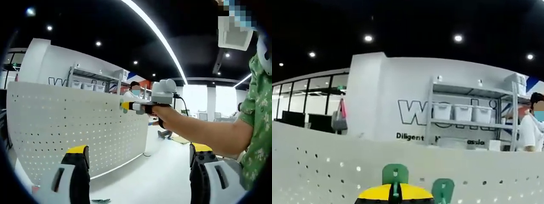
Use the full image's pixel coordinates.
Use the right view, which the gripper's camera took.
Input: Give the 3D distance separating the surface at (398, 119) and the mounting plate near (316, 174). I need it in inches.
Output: 96.8
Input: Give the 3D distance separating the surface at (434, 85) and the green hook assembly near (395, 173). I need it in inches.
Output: 80.2
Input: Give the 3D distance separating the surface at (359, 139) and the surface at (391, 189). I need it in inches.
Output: 3.1
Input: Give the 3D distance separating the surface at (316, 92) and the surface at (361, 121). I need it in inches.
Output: 94.3
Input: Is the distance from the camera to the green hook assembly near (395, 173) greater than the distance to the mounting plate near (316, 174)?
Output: nope
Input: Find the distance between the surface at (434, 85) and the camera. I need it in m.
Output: 2.084
